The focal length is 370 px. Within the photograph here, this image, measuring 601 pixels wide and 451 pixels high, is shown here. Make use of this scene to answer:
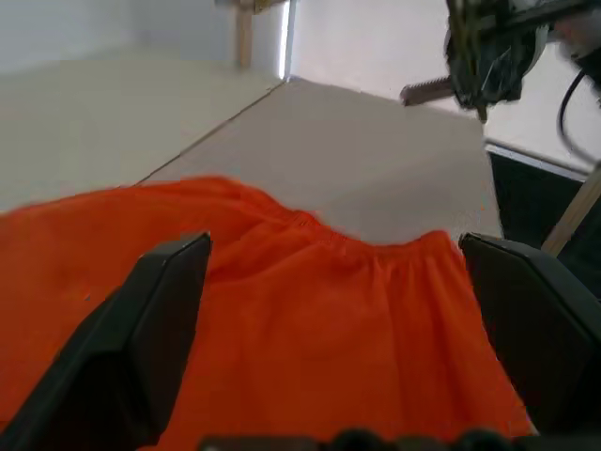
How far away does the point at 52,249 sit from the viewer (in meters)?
0.27

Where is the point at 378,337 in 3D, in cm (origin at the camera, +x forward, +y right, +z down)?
(25.1, 5.4, 7.6)

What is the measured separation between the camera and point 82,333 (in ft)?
0.20

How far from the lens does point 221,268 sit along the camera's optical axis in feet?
0.95

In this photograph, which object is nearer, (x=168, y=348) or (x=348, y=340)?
(x=168, y=348)

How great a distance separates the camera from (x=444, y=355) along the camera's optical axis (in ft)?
0.80

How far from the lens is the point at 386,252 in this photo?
1.100ft

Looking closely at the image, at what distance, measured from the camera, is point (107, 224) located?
29.3cm

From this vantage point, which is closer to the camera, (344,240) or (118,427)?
(118,427)

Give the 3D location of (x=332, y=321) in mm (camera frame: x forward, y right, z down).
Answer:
(260, 23, 68)

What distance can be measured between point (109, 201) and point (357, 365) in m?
0.23

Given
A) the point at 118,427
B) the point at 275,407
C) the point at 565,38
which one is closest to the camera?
the point at 118,427

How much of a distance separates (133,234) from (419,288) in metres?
0.23

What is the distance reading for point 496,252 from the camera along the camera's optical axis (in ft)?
0.29

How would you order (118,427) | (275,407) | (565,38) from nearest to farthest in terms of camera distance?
(118,427), (275,407), (565,38)

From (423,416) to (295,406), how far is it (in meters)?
0.07

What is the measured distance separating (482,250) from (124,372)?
84 millimetres

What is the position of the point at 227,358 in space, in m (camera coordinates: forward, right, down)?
(0.229, -0.044, 0.082)

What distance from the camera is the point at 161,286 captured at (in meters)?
0.07

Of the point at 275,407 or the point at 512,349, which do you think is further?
the point at 275,407

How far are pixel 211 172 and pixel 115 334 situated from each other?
1.340 ft

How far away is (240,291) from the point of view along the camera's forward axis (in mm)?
273

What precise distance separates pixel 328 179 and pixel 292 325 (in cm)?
25.1
